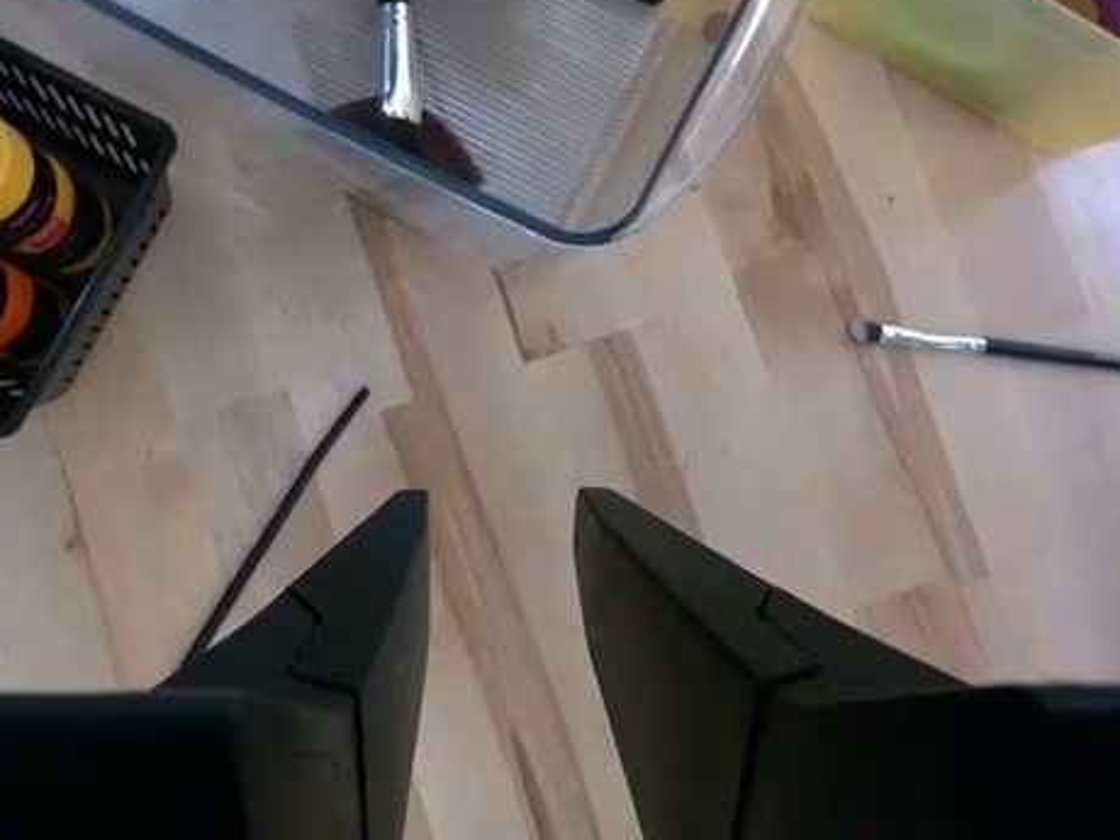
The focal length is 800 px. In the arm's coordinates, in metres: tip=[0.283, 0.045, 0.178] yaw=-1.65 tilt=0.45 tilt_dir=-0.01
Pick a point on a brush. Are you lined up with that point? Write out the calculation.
Brush: at (872, 332)
Spot straight below the gripper: (491, 496)
Offset right in the picture ≈ 0.148 m
Offset up in the picture ≈ 0.063 m
Picture right, in the arm's axes = (cos(yaw), sin(yaw)) = (cos(-1.65), sin(-1.65)) = (-0.079, -0.997)
Picture up, in the arm's axes = (-sin(yaw), cos(yaw)) = (0.997, -0.079)
Move = offset right * picture right + offset up * picture up = 0.148 * (-0.079, -0.997) + 0.063 * (0.997, -0.079) = (0.051, -0.153) m
Target = tip + move = (0.283, 0.045) + (0.051, -0.153) = (0.334, -0.108) m
Distance to move = sqrt(0.051^2 + (-0.153)^2) = 0.161 m
Lined up (within 0.02 m)? 0.161 >= 0.02, so no
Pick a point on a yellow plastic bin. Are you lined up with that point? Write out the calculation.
Yellow plastic bin: at (965, 28)
Spot straight below the gripper: (491, 496)
Offset right in the picture ≈ 0.166 m
Offset up in the picture ≈ 0.164 m
Picture right, in the arm's axes = (cos(yaw), sin(yaw)) = (cos(-1.65), sin(-1.65)) = (-0.079, -0.997)
Picture up, in the arm's axes = (-sin(yaw), cos(yaw)) = (0.997, -0.079)
Move = offset right * picture right + offset up * picture up = 0.166 * (-0.079, -0.997) + 0.164 * (0.997, -0.079) = (0.150, -0.178) m
Target = tip + move = (0.283, 0.045) + (0.150, -0.178) = (0.433, -0.133) m
Distance to move = sqrt(0.150^2 + (-0.178)^2) = 0.233 m
Lined up (within 0.02 m)? 0.233 >= 0.02, so no
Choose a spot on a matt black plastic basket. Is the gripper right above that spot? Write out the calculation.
Matt black plastic basket: at (103, 135)
Spot straight below the gripper: (491, 496)
Offset right in the picture ≈ -0.134 m
Offset up in the picture ≈ 0.124 m
Picture right, in the arm's axes = (cos(yaw), sin(yaw)) = (cos(-1.65), sin(-1.65)) = (-0.079, -0.997)
Picture up, in the arm's axes = (-sin(yaw), cos(yaw)) = (0.997, -0.079)
Move = offset right * picture right + offset up * picture up = -0.134 * (-0.079, -0.997) + 0.124 * (0.997, -0.079) = (0.134, 0.124) m
Target = tip + move = (0.283, 0.045) + (0.134, 0.124) = (0.417, 0.169) m
Distance to move = sqrt(0.134^2 + 0.124^2) = 0.183 m
Lined up (within 0.02 m)? 0.183 >= 0.02, so no
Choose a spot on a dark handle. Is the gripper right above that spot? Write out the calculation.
Dark handle: at (1001, 349)
Spot straight below the gripper: (491, 496)
Offset right in the picture ≈ 0.200 m
Offset up in the picture ≈ 0.057 m
Picture right, in the arm's axes = (cos(yaw), sin(yaw)) = (cos(-1.65), sin(-1.65)) = (-0.079, -0.997)
Picture up, in the arm's axes = (-sin(yaw), cos(yaw)) = (0.997, -0.079)
Move = offset right * picture right + offset up * picture up = 0.200 * (-0.079, -0.997) + 0.057 * (0.997, -0.079) = (0.041, -0.204) m
Target = tip + move = (0.283, 0.045) + (0.041, -0.204) = (0.324, -0.159) m
Distance to move = sqrt(0.041^2 + (-0.204)^2) = 0.208 m
Lined up (within 0.02 m)? 0.208 >= 0.02, so no
